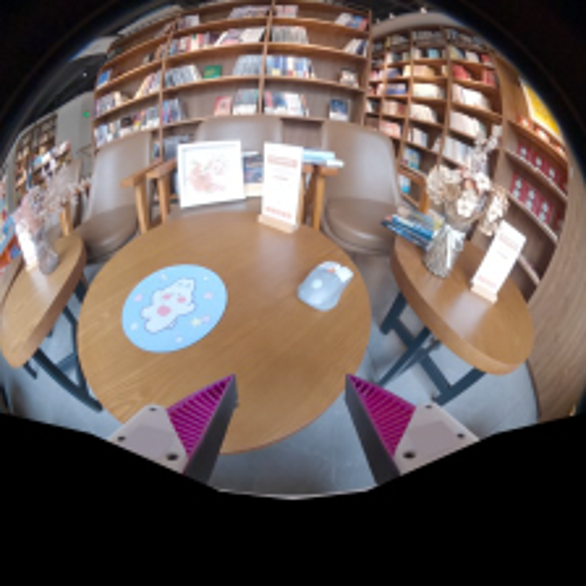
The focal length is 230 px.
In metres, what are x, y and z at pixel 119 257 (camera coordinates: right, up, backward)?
(-0.426, 0.084, -0.434)

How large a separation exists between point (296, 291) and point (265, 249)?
142 millimetres

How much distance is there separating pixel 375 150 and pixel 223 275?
1108 mm

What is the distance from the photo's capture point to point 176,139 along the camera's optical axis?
55.78 inches

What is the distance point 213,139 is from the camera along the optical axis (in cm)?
87.5

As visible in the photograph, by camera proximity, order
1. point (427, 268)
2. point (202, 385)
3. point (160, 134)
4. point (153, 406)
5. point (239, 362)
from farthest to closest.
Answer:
point (160, 134)
point (427, 268)
point (239, 362)
point (202, 385)
point (153, 406)

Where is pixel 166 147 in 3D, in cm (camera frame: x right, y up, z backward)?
(-108.8, 123.5, -143.0)

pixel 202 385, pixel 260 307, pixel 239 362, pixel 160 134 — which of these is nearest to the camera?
pixel 202 385

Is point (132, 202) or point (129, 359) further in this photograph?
point (132, 202)

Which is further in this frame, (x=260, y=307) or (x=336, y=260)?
(x=336, y=260)

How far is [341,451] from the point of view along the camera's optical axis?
2.115 feet

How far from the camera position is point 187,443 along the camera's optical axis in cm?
6.9

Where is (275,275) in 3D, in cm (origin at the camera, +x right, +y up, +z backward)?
(-3.3, 3.1, -43.7)

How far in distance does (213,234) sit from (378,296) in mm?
1073

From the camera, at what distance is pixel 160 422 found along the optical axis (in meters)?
0.077

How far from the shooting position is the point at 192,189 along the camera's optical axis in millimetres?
815

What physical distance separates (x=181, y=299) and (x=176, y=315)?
36 millimetres

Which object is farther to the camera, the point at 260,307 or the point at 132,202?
the point at 132,202

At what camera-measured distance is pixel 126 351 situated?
275mm

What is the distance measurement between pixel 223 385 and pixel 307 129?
86.96 inches

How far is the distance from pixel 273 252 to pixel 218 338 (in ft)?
0.784

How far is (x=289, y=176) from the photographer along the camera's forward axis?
1.571 ft

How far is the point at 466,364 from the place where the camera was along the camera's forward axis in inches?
36.54
